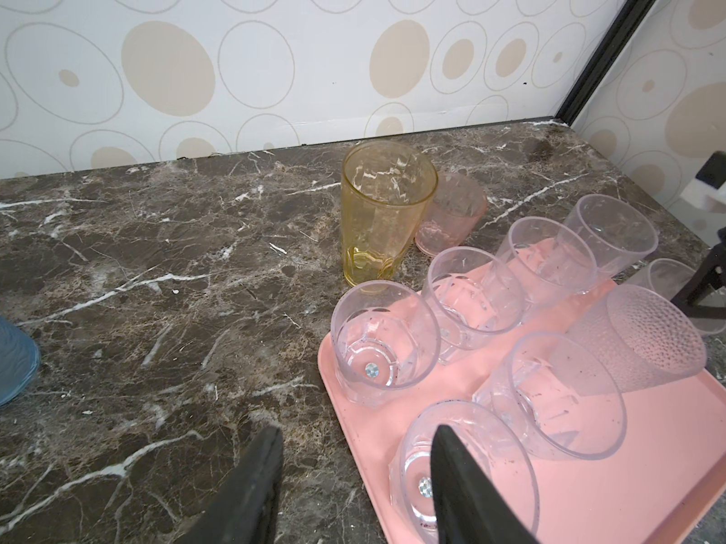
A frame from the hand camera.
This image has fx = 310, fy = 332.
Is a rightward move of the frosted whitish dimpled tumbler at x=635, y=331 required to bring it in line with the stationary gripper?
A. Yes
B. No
B
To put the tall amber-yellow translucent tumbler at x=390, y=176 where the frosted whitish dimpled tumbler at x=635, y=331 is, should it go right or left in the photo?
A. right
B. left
A
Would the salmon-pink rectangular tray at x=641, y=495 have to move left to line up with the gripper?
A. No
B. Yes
B
